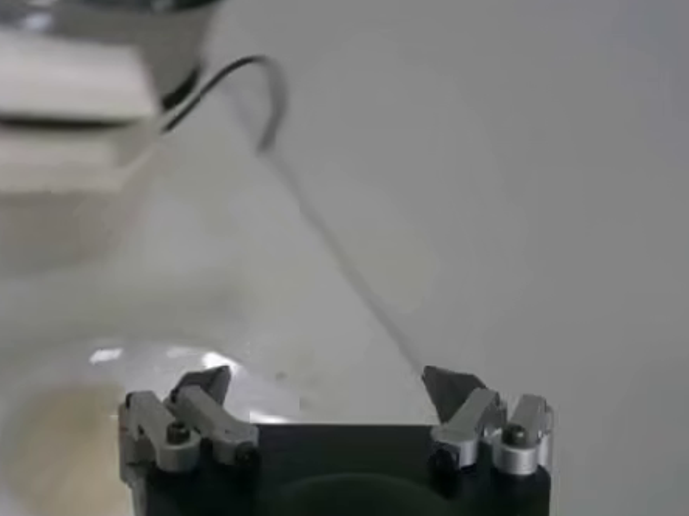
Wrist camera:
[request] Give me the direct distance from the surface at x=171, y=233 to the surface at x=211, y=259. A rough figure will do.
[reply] 4 centimeters
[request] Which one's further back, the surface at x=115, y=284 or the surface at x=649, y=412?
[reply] The surface at x=649, y=412
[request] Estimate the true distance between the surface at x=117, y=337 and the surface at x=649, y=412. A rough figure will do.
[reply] 38 centimeters
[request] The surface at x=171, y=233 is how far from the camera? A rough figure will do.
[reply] 37 centimeters
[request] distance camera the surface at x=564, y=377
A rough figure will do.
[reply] 42 centimeters
